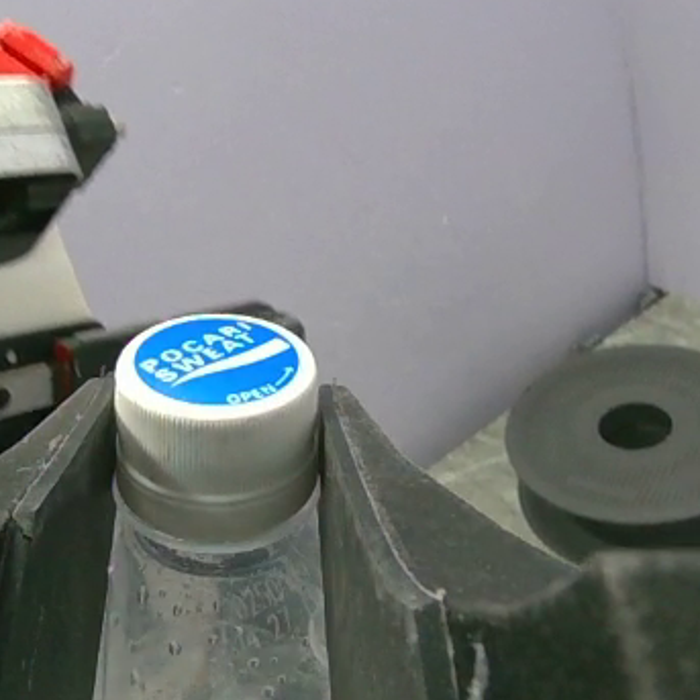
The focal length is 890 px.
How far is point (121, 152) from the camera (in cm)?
62.3
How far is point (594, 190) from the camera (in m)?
0.856
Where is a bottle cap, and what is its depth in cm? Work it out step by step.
Position in the image: (215, 372)
Opposite edges: (216, 315), (216, 543)
Apparent size = 543 - 315 = 228 px
True size: about 3.4 cm
Depth = focal length * true size / apparent size = 890 * 3.4 / 228 = 13.3 cm
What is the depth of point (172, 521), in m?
0.125
